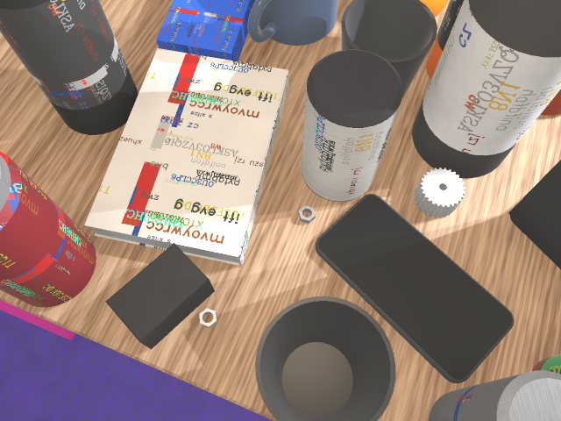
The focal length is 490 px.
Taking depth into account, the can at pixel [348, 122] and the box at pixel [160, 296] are eighteen centimetres apart.
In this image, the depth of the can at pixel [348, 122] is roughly thirty-two centimetres.
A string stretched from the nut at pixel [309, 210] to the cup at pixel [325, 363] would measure thirteen centimetres.
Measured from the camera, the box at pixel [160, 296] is thirty-six centimetres away.
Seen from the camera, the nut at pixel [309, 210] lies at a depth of forty-two centimetres.
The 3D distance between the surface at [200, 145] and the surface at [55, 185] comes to fourteen centimetres.
